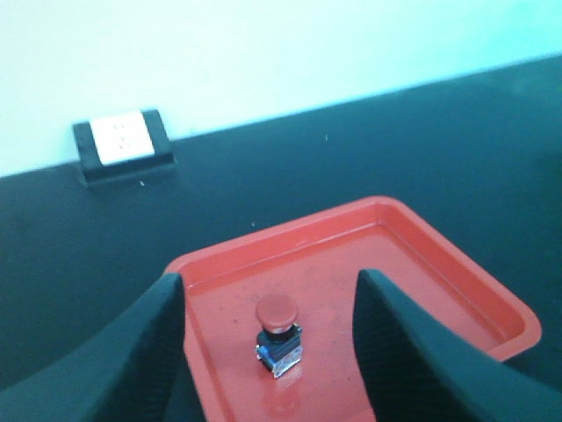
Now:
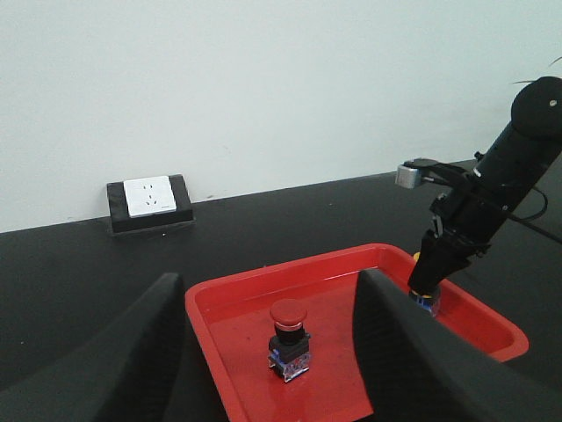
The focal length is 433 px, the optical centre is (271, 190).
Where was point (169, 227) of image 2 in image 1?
[147, 173]
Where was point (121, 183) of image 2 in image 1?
[88, 124]
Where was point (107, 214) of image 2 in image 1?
[77, 158]
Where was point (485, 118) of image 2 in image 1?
[502, 25]
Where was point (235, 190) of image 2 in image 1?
[220, 123]
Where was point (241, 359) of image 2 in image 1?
[228, 348]
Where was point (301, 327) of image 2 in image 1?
[292, 327]
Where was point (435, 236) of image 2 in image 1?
moved
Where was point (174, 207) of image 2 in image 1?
[151, 151]
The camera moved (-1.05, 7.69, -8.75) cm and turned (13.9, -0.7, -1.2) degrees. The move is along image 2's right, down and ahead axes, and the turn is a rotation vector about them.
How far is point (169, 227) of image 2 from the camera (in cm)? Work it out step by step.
Same point in image 1: (147, 173)
Lens distortion: small
Corrected for the turn = (147, 173) rotated by (-13.9, 0.7, 1.2) degrees = (150, 277)
Shift in y = 277 - 227 = 50 px
Pixels from centre = 277 - 190 = 87 px
Depth = (focal length * move down - pixels from centre * move ahead) / shift = (433 * 7.69 - 87 * (-8.75)) / 50 = (3329.77 - (-761.25)) / 50 = 4091.02 / 50 = 81.8 cm
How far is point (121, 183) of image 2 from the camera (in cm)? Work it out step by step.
Same point in image 1: (88, 124)
Lens distortion: small
Corrected for the turn = (88, 124) rotated by (-13.9, 0.7, 1.2) degrees = (96, 226)
Shift in y = 226 - 183 = 43 px
Pixels from centre = 226 - 190 = 36 px
Depth = (focal length * move down - pixels from centre * move ahead) / shift = (433 * 7.69 - 36 * (-8.75)) / 43 = (3329.77 - (-315)) / 43 = 3644.77 / 43 = 84.8 cm
